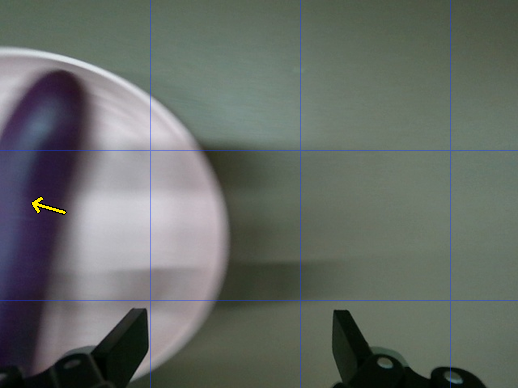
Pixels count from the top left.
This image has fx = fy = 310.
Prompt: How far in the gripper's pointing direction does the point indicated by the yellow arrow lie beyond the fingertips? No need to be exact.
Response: Roughly 1 cm.

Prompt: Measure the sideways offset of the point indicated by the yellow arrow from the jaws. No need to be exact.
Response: 12 cm to the left.

